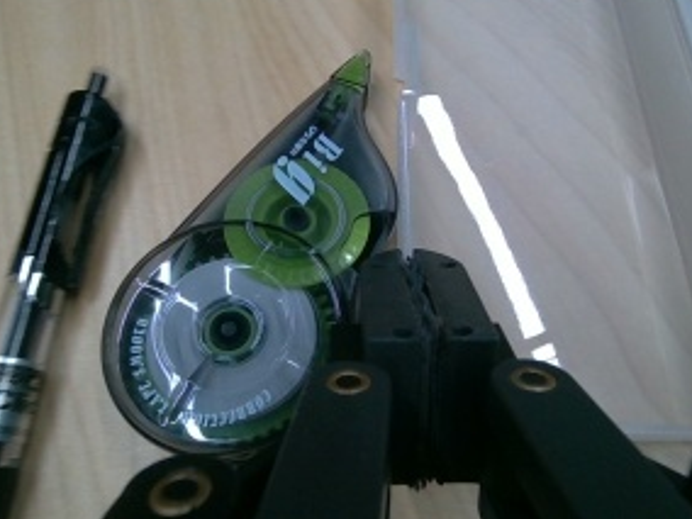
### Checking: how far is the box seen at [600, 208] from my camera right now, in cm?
Roughly 12.9 centimeters.

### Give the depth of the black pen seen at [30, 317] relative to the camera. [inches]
Estimated at 4.5 inches.

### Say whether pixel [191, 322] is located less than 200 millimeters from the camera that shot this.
yes

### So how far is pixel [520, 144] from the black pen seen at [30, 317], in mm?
Best guess: 122 millimeters.

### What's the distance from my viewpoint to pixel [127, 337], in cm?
10.7 centimeters, roughly.

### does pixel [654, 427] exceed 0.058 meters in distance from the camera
yes

